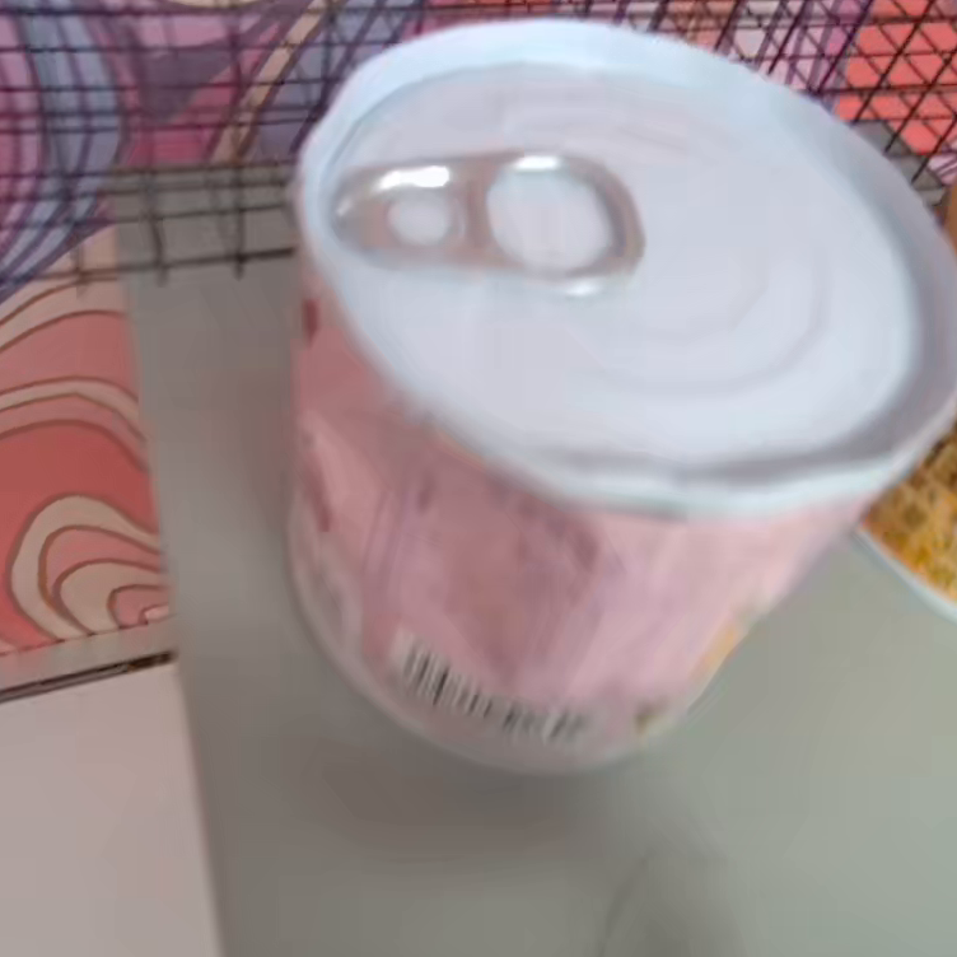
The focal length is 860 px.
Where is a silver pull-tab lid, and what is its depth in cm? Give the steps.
Position in the image: (524, 215)
Edges: (336, 187), (642, 235)
Size in the image = sqrt((642 - 336)^2 + (235 - 187)^2) = 310 px
Real size: about 3.4 cm
Depth = focal length * real size / size in the image = 860 * 3.4 / 310 = 9.4 cm
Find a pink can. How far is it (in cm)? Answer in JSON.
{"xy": [635, 353], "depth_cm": 8.7}
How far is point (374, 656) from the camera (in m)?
0.120
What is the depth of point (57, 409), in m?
0.401
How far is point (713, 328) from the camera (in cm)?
9.0
